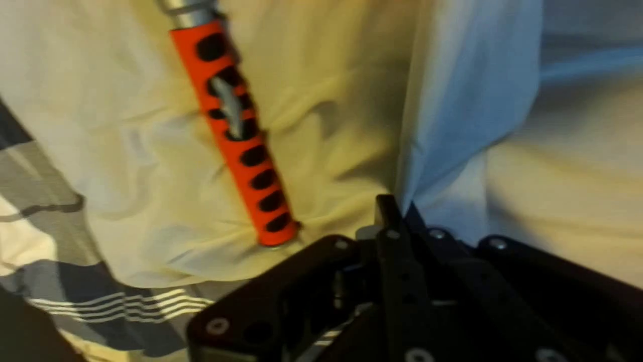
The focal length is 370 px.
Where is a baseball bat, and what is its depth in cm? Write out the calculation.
Position in the image: (240, 151)
Endpoints: (209, 126), (254, 109)
Apparent size = √((254 - 209)² + (126 - 109)²) = 48 px
True size ≈ 3.5 cm
Depth = focal length · true size / apparent size = 370 · 3.5 / 48 = 27.0 cm
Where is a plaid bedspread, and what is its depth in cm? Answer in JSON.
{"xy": [75, 281], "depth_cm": 47.2}
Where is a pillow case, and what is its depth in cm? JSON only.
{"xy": [322, 151], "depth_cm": 26.5}
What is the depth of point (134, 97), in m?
0.30
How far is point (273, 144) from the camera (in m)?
0.28
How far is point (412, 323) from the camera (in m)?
0.08
